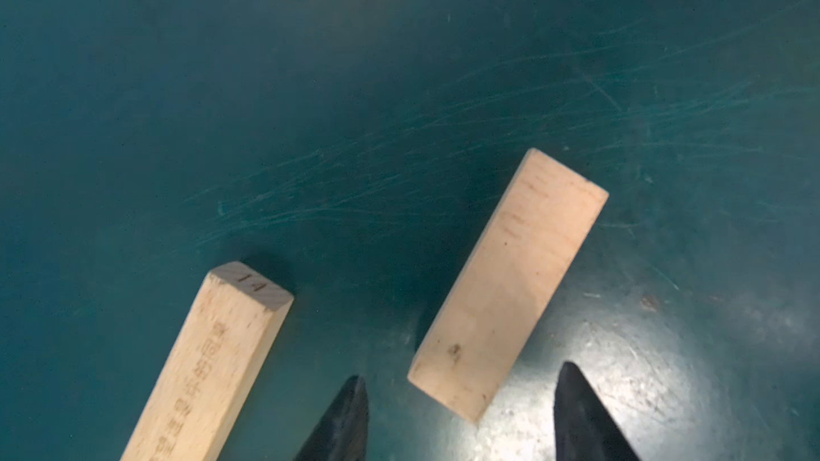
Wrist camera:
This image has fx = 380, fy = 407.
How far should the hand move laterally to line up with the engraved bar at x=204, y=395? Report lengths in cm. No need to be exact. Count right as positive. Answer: -8
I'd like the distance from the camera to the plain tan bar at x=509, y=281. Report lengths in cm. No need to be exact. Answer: 11
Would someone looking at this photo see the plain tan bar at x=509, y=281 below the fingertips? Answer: no
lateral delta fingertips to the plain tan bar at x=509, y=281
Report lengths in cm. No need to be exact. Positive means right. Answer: 2
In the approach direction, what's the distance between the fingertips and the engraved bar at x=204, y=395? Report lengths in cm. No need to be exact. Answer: 2
